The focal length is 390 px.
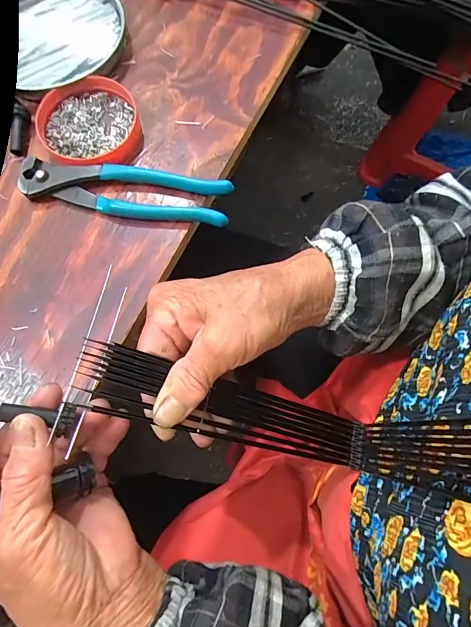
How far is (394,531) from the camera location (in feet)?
0.66

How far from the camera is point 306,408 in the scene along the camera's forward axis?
0.933 feet

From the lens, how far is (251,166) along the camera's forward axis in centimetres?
113.7

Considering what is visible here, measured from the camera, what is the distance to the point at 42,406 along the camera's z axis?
0.21 meters

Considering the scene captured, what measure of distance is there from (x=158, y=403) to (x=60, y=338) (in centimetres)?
10.8

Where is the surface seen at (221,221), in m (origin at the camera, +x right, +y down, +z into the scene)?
(-0.011, -0.070, 0.293)

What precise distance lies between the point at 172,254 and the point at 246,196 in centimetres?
89.2

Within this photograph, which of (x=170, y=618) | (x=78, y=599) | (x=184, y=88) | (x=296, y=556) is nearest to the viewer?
(x=78, y=599)

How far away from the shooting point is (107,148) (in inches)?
12.46

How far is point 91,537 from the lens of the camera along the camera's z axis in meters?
0.21

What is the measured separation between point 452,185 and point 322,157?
3.390ft

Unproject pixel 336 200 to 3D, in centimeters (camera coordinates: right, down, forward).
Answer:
(31.3, -35.1, 119.8)

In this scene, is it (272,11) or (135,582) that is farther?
(272,11)

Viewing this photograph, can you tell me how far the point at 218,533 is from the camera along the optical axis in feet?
1.32

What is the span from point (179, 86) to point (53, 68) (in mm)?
124

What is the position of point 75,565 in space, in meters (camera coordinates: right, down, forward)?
(-0.076, 0.120, 0.185)

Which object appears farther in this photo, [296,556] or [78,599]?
[296,556]

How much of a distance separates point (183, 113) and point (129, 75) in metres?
0.07

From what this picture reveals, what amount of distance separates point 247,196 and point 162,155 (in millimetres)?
841

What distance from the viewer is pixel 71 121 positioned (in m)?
0.32

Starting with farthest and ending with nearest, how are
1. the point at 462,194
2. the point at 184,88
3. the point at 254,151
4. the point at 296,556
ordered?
1. the point at 254,151
2. the point at 296,556
3. the point at 184,88
4. the point at 462,194

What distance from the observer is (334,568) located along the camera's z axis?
0.30m

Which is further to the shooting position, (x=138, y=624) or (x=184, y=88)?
(x=184, y=88)
